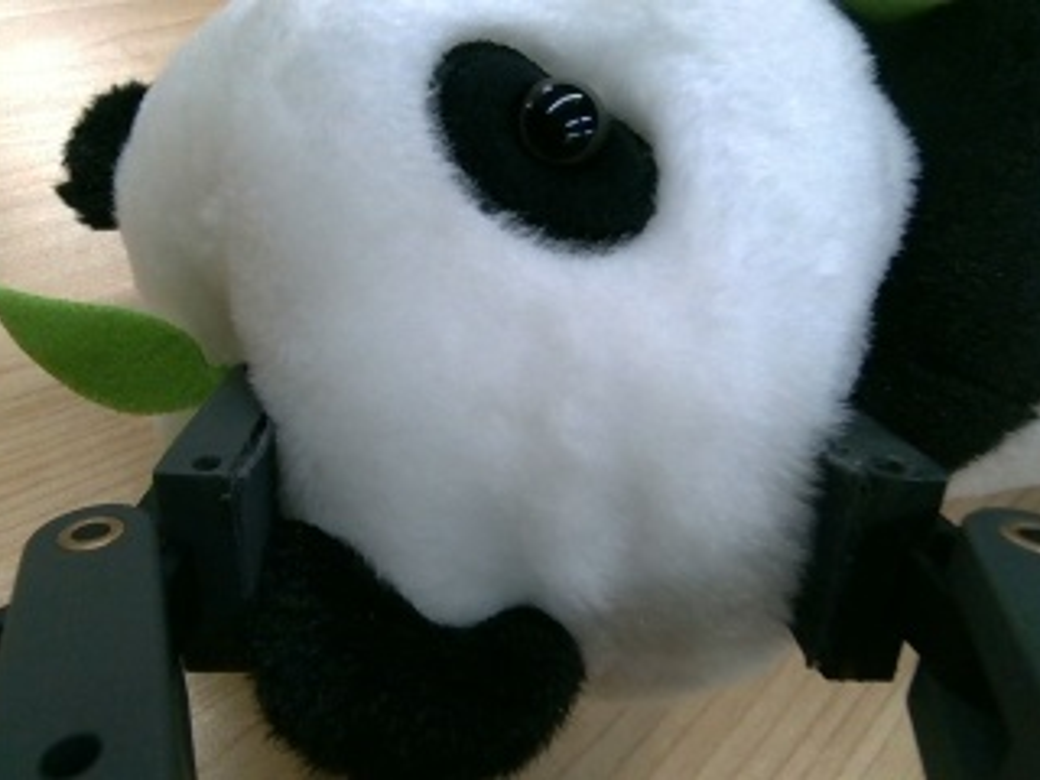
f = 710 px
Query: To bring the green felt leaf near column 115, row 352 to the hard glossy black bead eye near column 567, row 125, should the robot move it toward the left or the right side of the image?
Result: Right
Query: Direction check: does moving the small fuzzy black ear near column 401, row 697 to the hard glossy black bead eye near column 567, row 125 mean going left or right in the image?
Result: Right
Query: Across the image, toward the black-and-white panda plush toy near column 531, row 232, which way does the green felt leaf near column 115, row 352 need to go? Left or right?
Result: Right
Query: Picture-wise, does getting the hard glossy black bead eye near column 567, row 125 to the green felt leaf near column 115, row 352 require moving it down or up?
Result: Down
